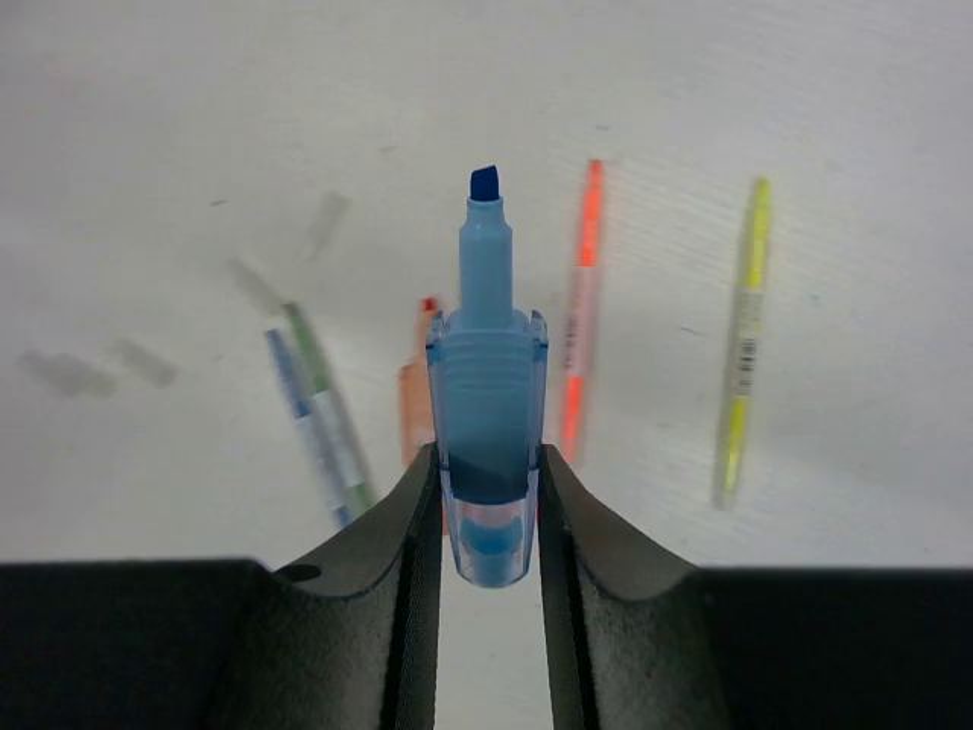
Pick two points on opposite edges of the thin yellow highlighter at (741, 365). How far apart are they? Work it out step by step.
Physical size ≈ 14.6 cm
Endpoints: (725, 507), (763, 178)
Apparent size = √((763 - 725)² + (507 - 178)²) = 331 px
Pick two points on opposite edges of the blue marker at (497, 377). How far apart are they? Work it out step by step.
Physical size ≈ 2.5 cm
Endpoints: (431, 377), (545, 377)
Apparent size = 545 - 431 = 114 px
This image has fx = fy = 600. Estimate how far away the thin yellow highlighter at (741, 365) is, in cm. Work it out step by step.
Distance from the camera = focal length · physical size / apparent size = 600 · 14.6 / 331 = 26.5 cm
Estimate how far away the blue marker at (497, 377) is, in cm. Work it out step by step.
Distance from the camera = focal length · physical size / apparent size = 600 · 2.5 / 114 = 13.2 cm
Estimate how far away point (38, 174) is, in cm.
29.6
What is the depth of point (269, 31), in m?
0.269
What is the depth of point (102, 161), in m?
0.290
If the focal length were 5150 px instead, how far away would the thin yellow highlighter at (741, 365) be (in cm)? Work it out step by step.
Distance from the camera = focal length · physical size / apparent size = 5150 · 14.6 / 331 = 227.2 cm
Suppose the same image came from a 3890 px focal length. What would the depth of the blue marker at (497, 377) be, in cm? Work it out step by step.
Distance from the camera = focal length · physical size / apparent size = 3890 · 2.5 / 114 = 85.3 cm
